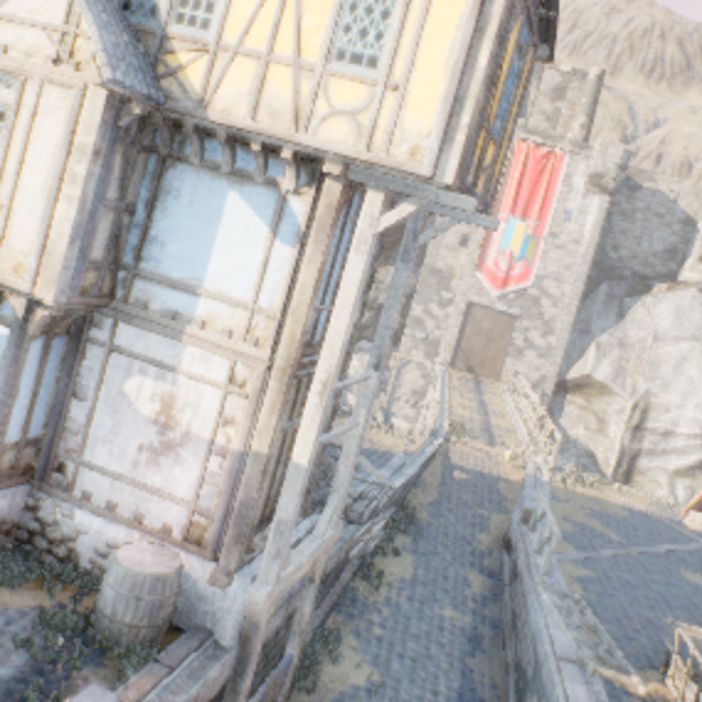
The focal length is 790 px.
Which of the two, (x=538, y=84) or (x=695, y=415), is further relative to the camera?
(x=538, y=84)

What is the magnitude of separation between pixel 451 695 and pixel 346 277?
957 cm

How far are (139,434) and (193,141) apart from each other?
14.3 ft

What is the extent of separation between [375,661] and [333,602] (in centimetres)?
153

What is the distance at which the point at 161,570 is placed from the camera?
10.7 meters

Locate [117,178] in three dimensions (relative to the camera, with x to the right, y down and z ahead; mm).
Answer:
(-3292, -2479, 11089)

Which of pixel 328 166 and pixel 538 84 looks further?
pixel 538 84

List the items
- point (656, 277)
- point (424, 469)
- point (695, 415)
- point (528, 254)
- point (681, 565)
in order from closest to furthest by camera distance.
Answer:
point (528, 254), point (681, 565), point (424, 469), point (695, 415), point (656, 277)

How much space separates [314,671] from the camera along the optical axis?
1569 centimetres

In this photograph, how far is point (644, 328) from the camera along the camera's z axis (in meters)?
44.5

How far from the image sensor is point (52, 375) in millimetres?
12203

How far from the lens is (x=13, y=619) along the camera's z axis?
10.8 m

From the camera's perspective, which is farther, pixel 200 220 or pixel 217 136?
pixel 200 220

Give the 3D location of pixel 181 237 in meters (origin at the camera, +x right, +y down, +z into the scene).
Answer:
(-2.47, -1.70, 11.51)

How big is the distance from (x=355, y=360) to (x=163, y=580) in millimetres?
36451

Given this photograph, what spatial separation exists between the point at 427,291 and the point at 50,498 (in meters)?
34.5

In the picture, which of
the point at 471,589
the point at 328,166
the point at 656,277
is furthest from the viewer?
the point at 656,277

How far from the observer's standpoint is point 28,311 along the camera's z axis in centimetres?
1127

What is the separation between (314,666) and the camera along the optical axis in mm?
15628

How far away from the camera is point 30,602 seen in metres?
11.3

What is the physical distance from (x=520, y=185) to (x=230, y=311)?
115ft

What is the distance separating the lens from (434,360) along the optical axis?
149ft

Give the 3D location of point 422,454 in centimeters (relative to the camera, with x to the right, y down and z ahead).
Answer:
(226, 309, 2476)
